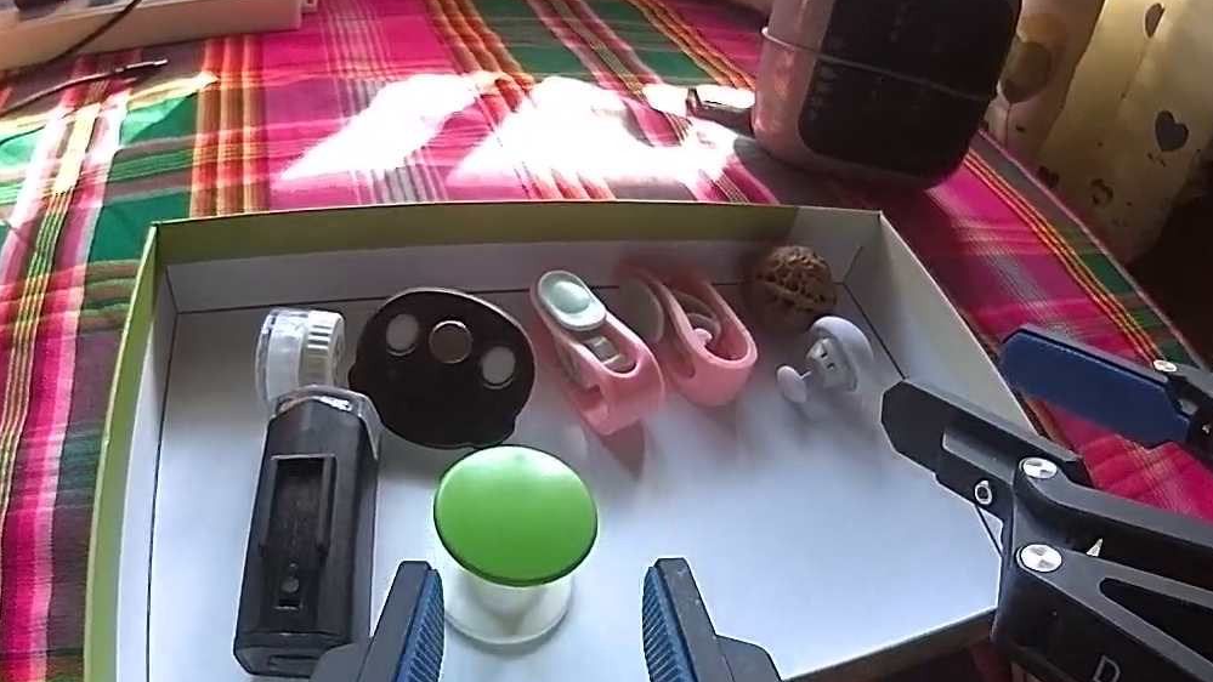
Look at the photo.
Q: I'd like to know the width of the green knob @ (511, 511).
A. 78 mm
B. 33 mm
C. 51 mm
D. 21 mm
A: B
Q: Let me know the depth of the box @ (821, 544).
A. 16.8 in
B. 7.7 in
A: B
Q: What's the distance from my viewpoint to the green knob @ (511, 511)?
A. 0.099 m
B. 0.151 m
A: B
